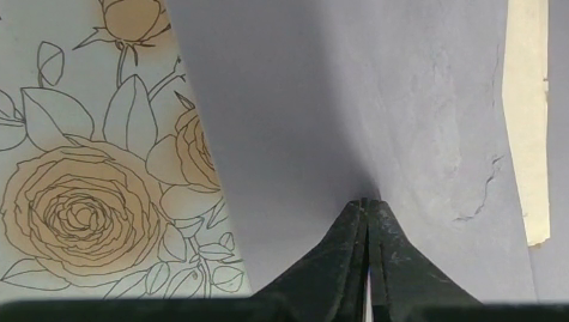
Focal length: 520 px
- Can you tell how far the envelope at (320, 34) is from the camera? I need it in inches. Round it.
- 5 inches.
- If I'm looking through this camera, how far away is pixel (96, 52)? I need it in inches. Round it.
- 5 inches.
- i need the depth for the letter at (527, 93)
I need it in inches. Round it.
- 6 inches.
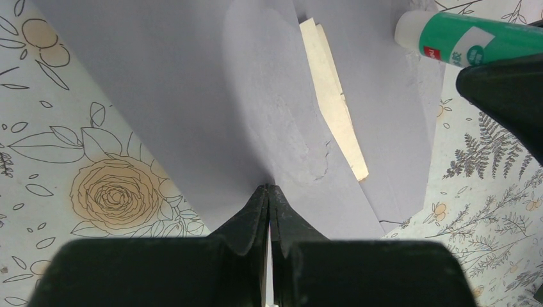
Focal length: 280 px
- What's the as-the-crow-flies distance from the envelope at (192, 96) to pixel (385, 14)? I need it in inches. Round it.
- 4 inches.
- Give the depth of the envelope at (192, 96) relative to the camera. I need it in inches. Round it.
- 5 inches.
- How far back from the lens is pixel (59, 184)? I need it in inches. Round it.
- 5 inches.
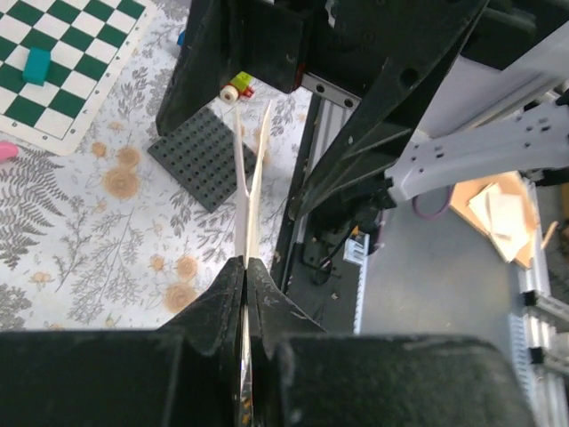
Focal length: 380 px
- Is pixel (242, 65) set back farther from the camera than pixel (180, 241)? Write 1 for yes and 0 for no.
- 0
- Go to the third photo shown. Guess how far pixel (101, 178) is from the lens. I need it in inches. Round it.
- 19 inches.
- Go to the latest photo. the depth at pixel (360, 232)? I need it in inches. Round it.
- 26 inches.
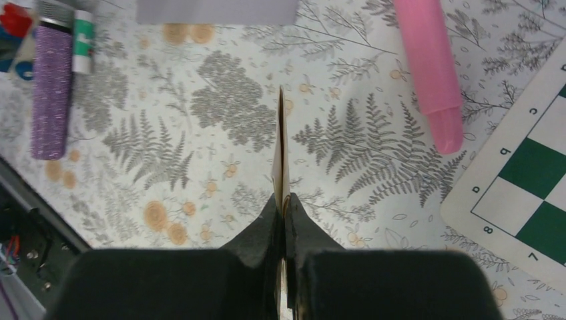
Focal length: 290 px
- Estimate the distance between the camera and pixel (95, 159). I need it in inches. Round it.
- 16 inches.
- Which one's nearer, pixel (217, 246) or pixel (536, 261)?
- Pixel (536, 261).
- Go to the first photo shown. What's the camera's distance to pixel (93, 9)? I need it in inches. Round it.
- 5 inches.
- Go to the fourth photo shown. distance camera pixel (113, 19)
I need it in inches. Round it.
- 15 inches.
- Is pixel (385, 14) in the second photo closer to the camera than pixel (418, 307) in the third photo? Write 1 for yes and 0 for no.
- 1
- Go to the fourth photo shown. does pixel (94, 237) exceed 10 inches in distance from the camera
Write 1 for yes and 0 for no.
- 1
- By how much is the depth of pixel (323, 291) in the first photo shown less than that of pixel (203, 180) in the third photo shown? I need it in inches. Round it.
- 18 inches.
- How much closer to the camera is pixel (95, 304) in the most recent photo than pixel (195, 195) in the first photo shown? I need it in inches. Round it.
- 5 inches.
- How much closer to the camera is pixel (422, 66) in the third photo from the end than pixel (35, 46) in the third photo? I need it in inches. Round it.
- 14 inches.
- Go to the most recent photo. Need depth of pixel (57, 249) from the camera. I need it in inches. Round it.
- 18 inches.
